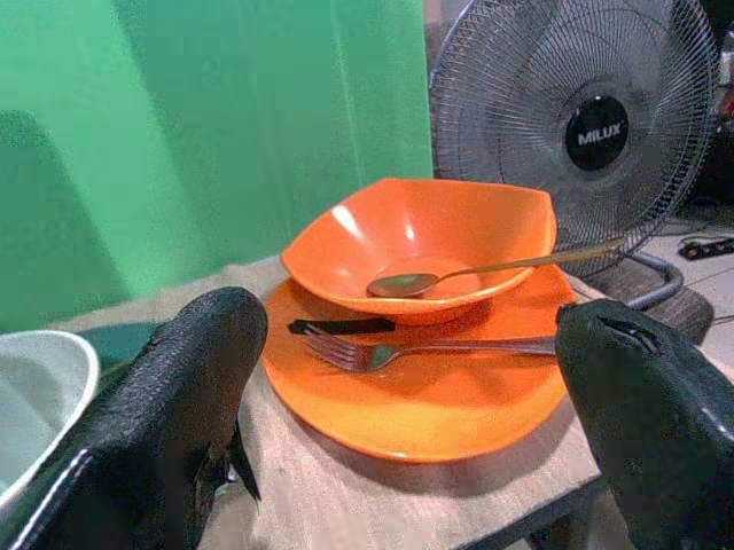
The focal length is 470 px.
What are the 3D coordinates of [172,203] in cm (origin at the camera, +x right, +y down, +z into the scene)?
(-16.6, -6.1, 39.3)

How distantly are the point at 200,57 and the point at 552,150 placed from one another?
431mm

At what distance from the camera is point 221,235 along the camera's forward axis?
418mm

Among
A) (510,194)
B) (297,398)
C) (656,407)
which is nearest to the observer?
(656,407)

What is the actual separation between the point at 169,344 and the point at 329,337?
0.239 metres

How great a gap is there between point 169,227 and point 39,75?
138 millimetres

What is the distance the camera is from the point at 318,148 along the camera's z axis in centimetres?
41.5

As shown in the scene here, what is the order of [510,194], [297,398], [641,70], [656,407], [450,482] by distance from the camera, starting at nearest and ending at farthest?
[656,407] < [450,482] < [297,398] < [510,194] < [641,70]

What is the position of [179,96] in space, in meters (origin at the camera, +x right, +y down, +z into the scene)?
(-0.149, -0.140, 0.363)

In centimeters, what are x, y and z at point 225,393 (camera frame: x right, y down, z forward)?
(-2.5, 2.0, 8.1)

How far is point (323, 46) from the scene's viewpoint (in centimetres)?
38.2

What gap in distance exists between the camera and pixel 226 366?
0.267ft

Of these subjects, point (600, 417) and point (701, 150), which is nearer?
point (600, 417)

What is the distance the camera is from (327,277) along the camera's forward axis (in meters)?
0.320

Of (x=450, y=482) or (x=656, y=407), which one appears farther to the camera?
(x=450, y=482)

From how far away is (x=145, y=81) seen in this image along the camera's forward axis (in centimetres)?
35.1

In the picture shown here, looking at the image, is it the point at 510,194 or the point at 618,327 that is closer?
the point at 618,327

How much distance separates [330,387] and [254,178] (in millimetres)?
215

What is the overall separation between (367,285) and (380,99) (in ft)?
0.591

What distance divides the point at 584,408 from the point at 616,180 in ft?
2.067

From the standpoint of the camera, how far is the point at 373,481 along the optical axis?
9.06 inches

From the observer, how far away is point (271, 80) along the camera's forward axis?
38.0cm

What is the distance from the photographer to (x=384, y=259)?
14.32 inches
